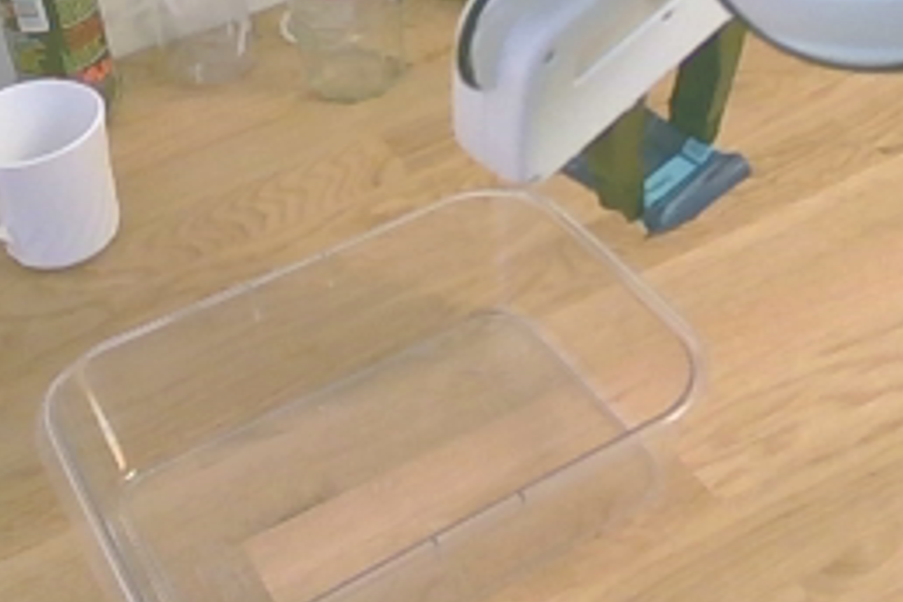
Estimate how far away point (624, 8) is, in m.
0.475
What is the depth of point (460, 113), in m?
0.489
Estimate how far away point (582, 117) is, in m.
0.490
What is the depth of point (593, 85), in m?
0.483
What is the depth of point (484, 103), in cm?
47.2
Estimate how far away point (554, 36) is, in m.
0.446
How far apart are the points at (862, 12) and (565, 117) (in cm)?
18.1
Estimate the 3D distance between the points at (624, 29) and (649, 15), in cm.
1.1
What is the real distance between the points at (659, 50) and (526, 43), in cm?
8.1
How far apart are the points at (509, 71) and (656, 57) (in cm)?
7.9
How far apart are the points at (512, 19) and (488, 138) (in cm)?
5.3
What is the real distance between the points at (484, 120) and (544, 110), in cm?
2.4
